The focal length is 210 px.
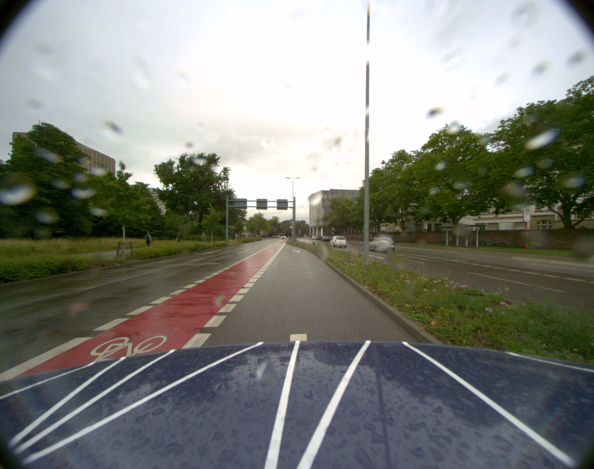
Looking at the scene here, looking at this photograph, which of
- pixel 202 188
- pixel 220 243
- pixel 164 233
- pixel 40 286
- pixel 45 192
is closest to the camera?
pixel 40 286

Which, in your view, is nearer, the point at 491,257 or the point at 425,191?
the point at 491,257

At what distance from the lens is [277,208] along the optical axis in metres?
34.0

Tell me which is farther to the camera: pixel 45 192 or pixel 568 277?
pixel 45 192

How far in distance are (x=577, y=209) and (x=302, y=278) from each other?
32651 millimetres

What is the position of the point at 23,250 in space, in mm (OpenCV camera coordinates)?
(-17289, 888, 13141)

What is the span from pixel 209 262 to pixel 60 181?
16330 mm

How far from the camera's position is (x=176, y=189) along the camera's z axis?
44.9 metres

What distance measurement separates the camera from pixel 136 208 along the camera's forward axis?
40.9 ft

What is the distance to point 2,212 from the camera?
16.2m

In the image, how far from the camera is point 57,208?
1967cm

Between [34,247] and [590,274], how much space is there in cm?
3099

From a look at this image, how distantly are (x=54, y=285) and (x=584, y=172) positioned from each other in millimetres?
36282

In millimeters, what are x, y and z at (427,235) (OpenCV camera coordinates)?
(22597, -179, 36471)

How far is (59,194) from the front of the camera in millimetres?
18743

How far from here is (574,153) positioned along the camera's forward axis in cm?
2155

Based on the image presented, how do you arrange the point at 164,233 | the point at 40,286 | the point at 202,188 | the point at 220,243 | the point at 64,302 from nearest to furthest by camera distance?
the point at 64,302 < the point at 40,286 < the point at 220,243 < the point at 164,233 < the point at 202,188

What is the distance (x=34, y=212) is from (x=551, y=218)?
79.0 meters

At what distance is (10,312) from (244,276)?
231 inches

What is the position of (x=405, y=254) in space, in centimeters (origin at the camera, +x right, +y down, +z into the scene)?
(978, 161, 1899)

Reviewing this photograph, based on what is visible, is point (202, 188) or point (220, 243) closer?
point (220, 243)

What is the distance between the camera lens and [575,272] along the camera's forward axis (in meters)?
9.74

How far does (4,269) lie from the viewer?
7.05 meters
